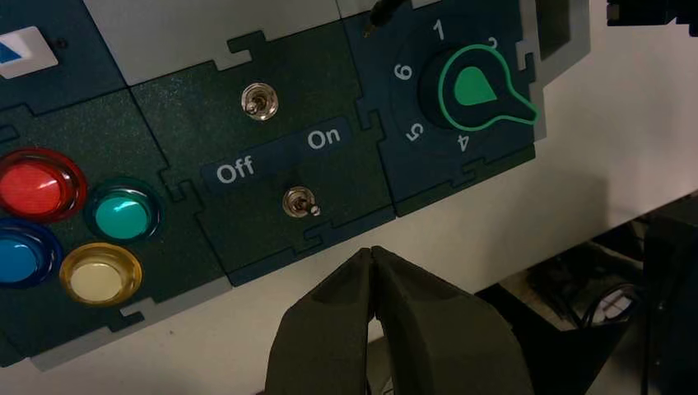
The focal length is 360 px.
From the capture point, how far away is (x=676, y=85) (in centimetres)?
35.7

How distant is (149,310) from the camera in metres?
0.182

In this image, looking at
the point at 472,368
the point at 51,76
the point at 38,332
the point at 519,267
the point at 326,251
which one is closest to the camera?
the point at 472,368

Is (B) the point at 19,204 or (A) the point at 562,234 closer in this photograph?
(B) the point at 19,204

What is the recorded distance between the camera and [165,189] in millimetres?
167

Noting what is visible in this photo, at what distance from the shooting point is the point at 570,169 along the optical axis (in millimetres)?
351

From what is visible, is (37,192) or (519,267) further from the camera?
(519,267)

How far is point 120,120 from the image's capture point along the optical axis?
6.04 inches

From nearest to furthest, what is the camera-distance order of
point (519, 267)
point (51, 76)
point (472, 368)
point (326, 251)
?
point (472, 368) → point (51, 76) → point (326, 251) → point (519, 267)

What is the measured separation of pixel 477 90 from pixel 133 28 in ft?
0.515

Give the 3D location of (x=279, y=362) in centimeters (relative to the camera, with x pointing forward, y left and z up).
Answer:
(6.9, 1.3, -3.2)

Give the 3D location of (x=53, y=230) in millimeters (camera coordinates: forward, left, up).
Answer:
(158, 132, -13)

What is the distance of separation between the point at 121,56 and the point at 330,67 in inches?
3.54

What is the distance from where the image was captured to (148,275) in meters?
0.177

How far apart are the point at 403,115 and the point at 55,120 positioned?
15.8 cm

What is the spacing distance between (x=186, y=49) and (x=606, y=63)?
35.5 centimetres

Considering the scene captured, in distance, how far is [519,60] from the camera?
0.202 m

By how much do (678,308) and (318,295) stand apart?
0.317 metres

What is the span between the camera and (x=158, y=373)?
0.288 m

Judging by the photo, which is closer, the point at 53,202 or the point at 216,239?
the point at 53,202

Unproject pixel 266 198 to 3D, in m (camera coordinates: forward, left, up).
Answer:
(0.183, 0.042, 0.001)

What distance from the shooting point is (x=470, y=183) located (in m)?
0.217

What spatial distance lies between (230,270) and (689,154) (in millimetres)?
500
